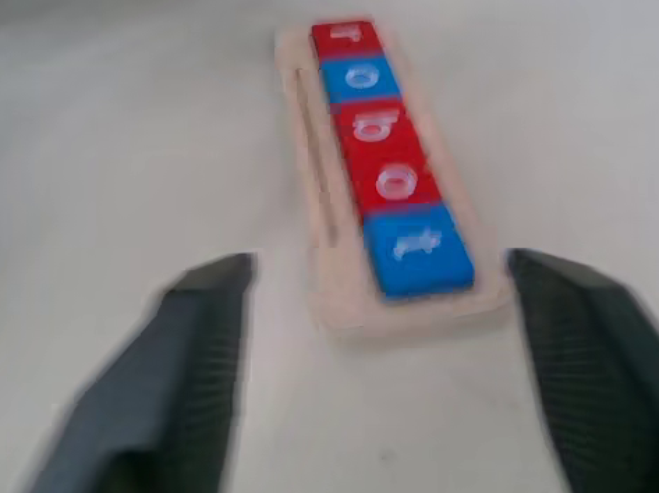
distance camera to the blocks seen at (379,158) (inches) = 8.0
depth to the spot at pixel (346,389) (inches) = 6.7
camera range to the spot at pixel (390,475) (inches) = 6.0
further back: the spot at pixel (284,28) or the spot at pixel (282,194) = spot at pixel (284,28)
camera range to the spot at pixel (328,145) (inches) = 8.7
camera depth of the spot at pixel (326,229) (inches) = 7.9
